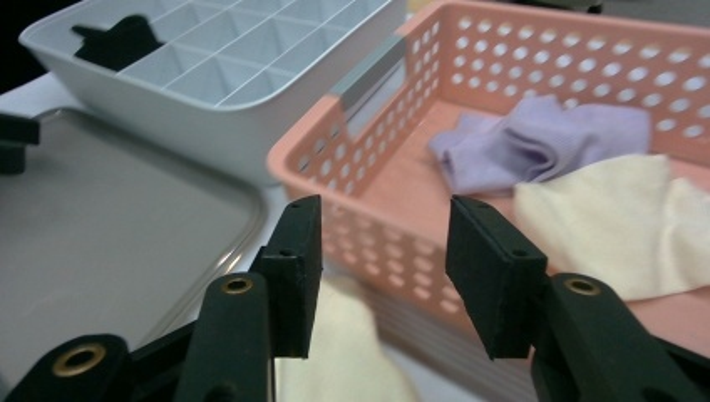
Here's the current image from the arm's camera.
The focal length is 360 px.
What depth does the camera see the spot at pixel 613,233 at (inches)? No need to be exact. 8
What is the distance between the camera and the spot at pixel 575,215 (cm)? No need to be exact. 21
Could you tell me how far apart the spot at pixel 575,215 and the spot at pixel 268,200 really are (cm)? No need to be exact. 20
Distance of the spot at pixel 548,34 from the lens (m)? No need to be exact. 0.25
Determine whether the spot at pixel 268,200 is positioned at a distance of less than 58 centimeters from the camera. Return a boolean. true
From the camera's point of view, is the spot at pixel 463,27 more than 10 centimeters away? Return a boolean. true
